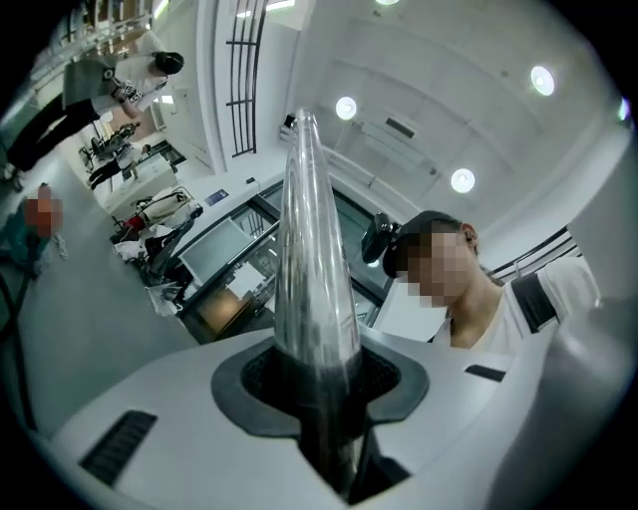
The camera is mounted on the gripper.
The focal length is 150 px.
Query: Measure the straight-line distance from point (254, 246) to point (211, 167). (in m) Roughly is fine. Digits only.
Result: 2.4
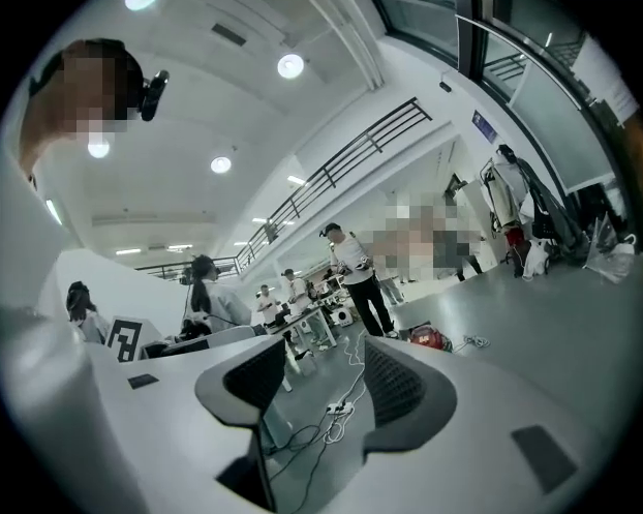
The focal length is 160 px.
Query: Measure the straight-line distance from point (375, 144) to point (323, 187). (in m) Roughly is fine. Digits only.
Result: 1.7
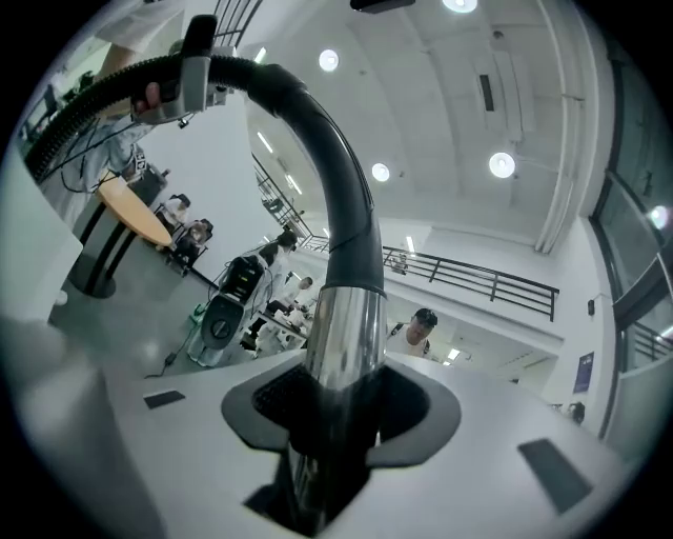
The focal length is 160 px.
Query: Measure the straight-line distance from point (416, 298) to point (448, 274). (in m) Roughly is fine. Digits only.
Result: 1.0
